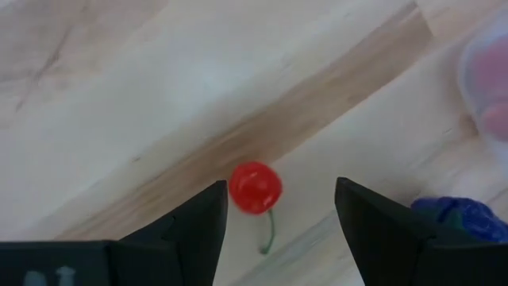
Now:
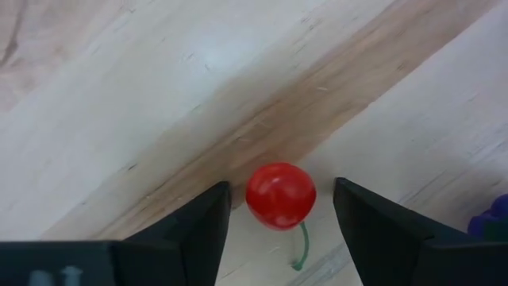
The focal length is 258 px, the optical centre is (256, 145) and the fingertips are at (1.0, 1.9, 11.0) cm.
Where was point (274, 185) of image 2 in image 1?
[250, 179]
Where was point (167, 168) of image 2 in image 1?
[166, 162]
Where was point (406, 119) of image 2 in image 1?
[355, 137]
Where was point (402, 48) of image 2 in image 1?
[352, 85]
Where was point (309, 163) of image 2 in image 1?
[281, 164]
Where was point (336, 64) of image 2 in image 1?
[305, 92]
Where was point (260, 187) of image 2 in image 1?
[239, 181]
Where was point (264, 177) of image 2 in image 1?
[243, 173]
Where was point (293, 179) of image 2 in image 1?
[265, 176]
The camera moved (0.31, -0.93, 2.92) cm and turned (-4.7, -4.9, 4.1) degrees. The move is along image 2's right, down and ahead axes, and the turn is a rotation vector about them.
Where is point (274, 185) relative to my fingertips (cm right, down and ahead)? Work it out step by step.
In image 1: (250, 179)
Lens distortion: small
Corrected for the turn = (250, 179) rotated by (4.7, 4.9, -4.1) degrees = (274, 157)
Shift in y = 157 − 185 = -28 px
Pixels from centre = 157 − 145 = 12 px
Depth = (focal length × move down − pixels from centre × move ahead) / shift = (258 × (-0.93) − 12 × 2.92) / (-28) = (-239.94 − 35.04) / (-28) = -274.98 / (-28) = 9.8 cm
Right of the camera = (x − centre x) × depth / focal length = (274 − 256) × 9.8 / 258 = 0.7 cm
Down from the camera = (y − centre y) × depth / focal length = (185 − 145) × 9.8 / 258 = 1.5 cm
Offset = (right, down, depth) − fingertips = (0.7, 1.5, 9.8) − (1.0, 1.9, 11.0) = (-0.3, -0.4, -1.2) cm
Between the fingers? yes
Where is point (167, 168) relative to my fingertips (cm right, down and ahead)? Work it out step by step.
In image 1: (166, 162)
Lens distortion: small
Corrected for the turn = (166, 162) rotated by (4.7, 4.9, -4.1) degrees = (191, 146)
Shift in x = 191 − 167 = 24 px
Pixels from centre = 191 − 256 = -65 px
Depth = (focal length × move right − pixels from centre × move ahead) / shift = (258 × 0.31 − (-65) × 2.92) / 24 = (79.98 − (-189.8)) / 24 = 269.78 / 24 = 11.2 cm
Right of the camera = (x − centre x) × depth / focal length = (167 − 256) × 11.2 / 258 = -3.9 cm
Down from the camera = (y − centre y) × depth / focal length = (168 − 145) × 11.2 / 258 = 1.0 cm
Offset = (right, down, depth) − fingertips = (-3.9, 1.0, 11.2) − (1.0, 1.9, 11.0) = (-4.9, -0.9, 0.2) cm
Between the fingers? maybe
